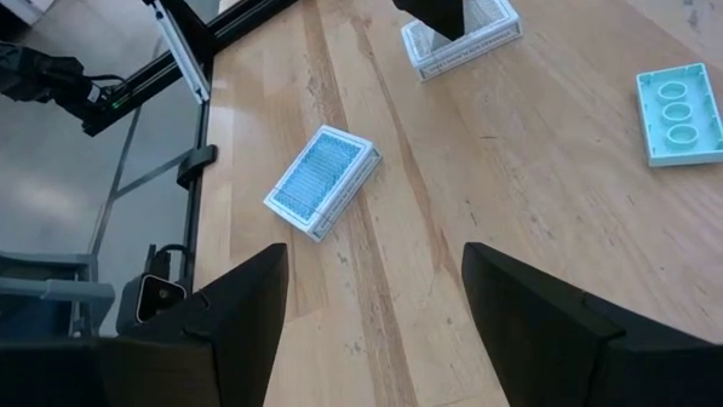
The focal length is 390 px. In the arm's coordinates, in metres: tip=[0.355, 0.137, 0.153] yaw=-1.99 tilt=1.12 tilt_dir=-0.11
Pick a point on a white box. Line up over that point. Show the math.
White box: at (493, 21)
Where the gripper would land: (503, 370)
Error right in the picture ≈ 0.065 m (measured in the arm's xy plane; from this camera angle, the point appears left of the landing spot)
Error up in the picture ≈ 0.257 m
Picture right, in the arm's axes = (cos(yaw), sin(yaw)) = (cos(-1.99), sin(-1.99)) = (-0.407, -0.913)
Picture up, in the arm's axes = (-sin(yaw), cos(yaw)) = (0.913, -0.407)
Move = error right × picture right + error up × picture up = 0.065 × (-0.407, -0.913) + 0.257 × (0.913, -0.407) = (0.208, -0.164) m
New position = tip + move = (0.355, 0.137) + (0.208, -0.164) = (0.563, -0.027) m
Length of the move = √(0.208² + (-0.164)²) = 0.265 m
Lined up before moving (within 0.02 m)? 0.265 ≥ 0.02, so no
